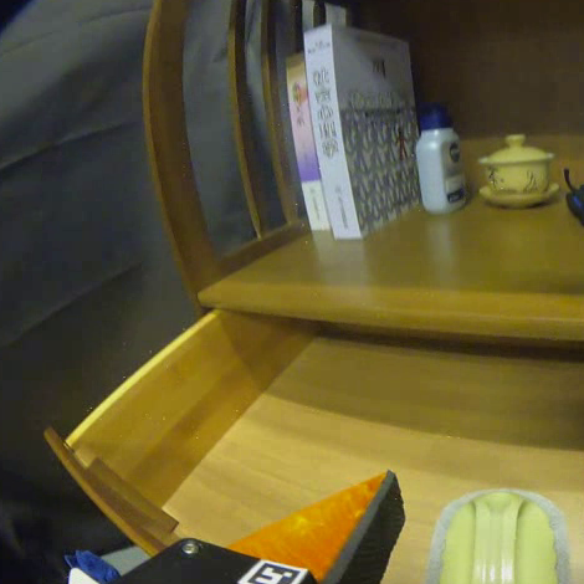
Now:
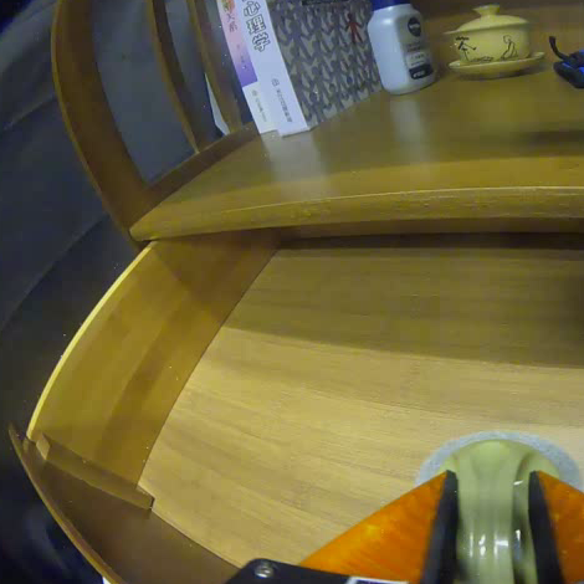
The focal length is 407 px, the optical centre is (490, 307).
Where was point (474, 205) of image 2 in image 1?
[501, 325]
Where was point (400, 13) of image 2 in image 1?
[444, 137]
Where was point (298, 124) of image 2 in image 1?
[353, 232]
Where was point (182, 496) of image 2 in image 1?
[209, 523]
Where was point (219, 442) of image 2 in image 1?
[254, 487]
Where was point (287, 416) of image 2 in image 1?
[322, 472]
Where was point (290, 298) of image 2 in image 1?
[327, 378]
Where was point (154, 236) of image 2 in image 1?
[219, 306]
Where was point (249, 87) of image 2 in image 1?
[308, 184]
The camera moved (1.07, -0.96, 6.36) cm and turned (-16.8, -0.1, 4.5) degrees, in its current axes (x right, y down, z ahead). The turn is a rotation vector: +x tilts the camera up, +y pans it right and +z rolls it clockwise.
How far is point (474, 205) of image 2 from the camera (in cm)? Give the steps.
In image 1: (501, 325)
Lens distortion: too large to triangulate
Estimated depth ≈ 14.5 cm
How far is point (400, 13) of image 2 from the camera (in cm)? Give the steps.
In image 1: (444, 137)
Lens distortion: too large to triangulate
Estimated depth ≈ 24.4 cm
